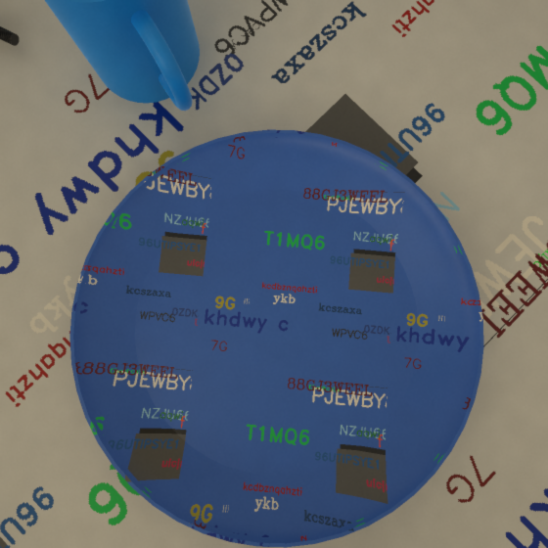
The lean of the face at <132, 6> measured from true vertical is 1°.
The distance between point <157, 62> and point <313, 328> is 179mm.
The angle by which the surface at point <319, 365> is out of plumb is 90°.
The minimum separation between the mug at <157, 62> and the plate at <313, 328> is 22mm.
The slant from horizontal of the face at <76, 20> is 90°.
